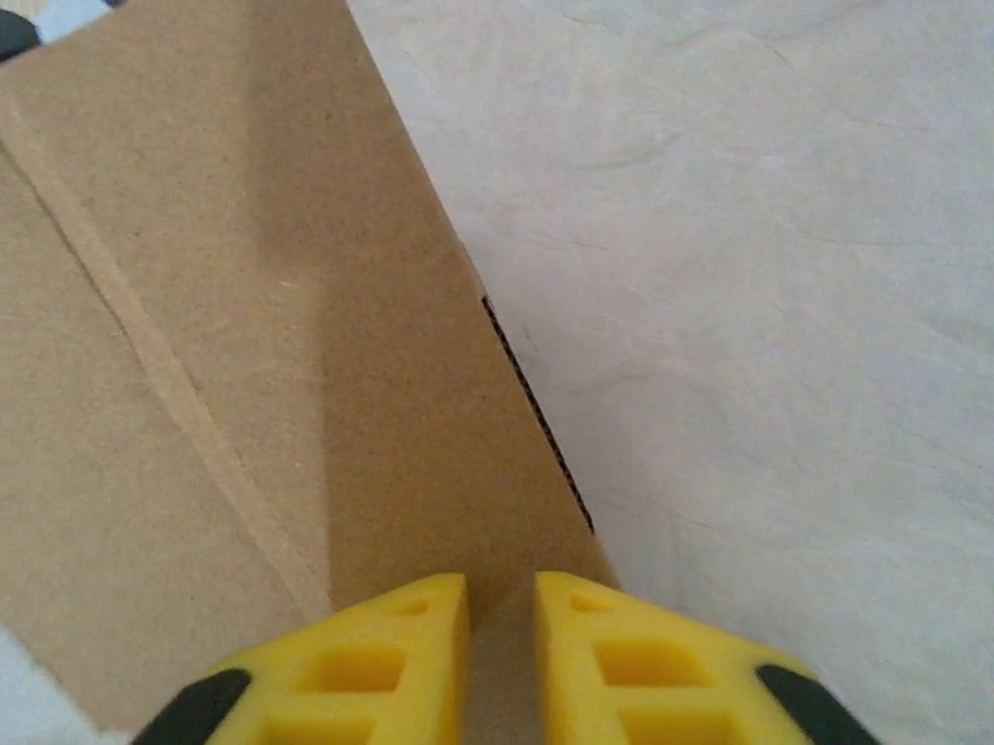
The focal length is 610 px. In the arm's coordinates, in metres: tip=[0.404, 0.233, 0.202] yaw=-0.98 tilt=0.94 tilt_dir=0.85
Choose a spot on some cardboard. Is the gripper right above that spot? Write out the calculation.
Cardboard: pixel (271, 415)
Going straight down, the gripper lands at: (517, 608)
Gap right in the picture ~ -0.026 m
Gap up in the picture ~ 0.026 m
Picture right, in the arm's axes = (cos(yaw), sin(yaw)) = (cos(-0.98), sin(-0.98)) = (0.557, -0.830)
Picture up, in the arm's axes = (-sin(yaw), cos(yaw)) = (0.830, 0.557)
Move = gap right * picture right + gap up * picture up = -0.026 * (0.557, -0.830) + 0.026 * (0.830, 0.557) = (0.007, 0.036) m
New position = tip + move = (0.404, 0.233) + (0.007, 0.036) = (0.411, 0.269) m
Distance to move = sqrt(0.007**2 + 0.036**2) = 0.037 m
Lined up (within 0.02 m)? 0.037 >= 0.02, so no
